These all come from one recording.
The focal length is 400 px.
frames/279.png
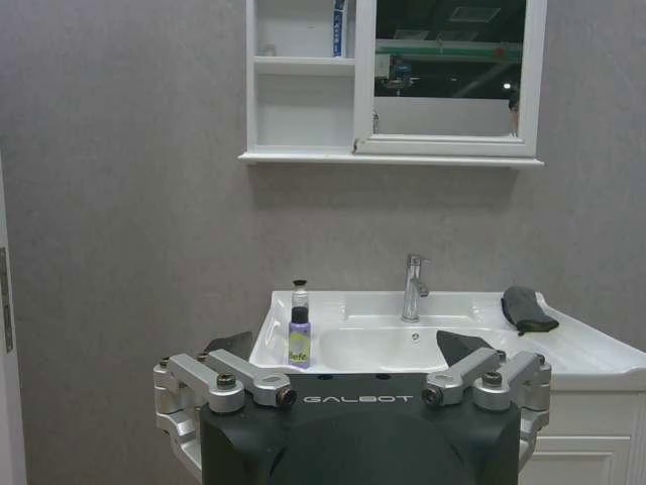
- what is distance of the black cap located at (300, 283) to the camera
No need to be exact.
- 36 in
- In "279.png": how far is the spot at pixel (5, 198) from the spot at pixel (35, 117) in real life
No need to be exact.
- 9 in
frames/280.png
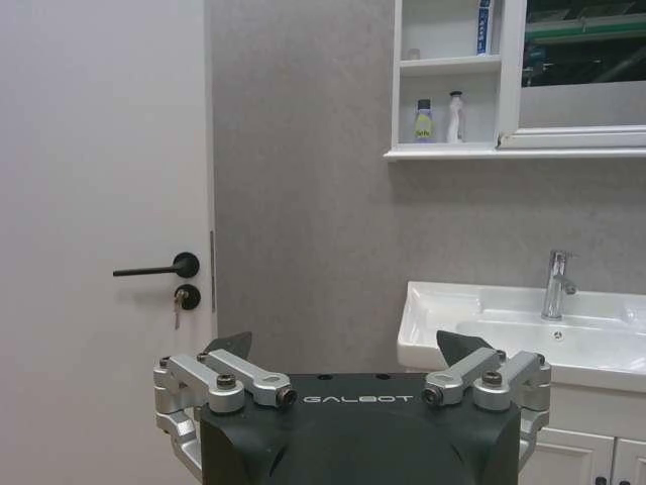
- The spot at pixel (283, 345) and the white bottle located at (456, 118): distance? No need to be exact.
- 8 in
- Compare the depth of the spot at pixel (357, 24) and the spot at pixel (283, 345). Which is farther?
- The spot at pixel (283, 345)
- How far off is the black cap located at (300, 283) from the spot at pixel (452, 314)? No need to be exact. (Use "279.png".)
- 20 in
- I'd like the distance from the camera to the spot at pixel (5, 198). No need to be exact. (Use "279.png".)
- 42 in
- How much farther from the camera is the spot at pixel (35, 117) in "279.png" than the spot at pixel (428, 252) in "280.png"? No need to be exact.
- 30 in
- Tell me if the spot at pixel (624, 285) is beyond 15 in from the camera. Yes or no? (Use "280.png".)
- No
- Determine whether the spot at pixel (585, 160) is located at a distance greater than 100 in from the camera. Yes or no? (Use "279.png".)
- No
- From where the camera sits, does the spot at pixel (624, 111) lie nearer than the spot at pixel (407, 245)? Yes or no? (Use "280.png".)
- Yes
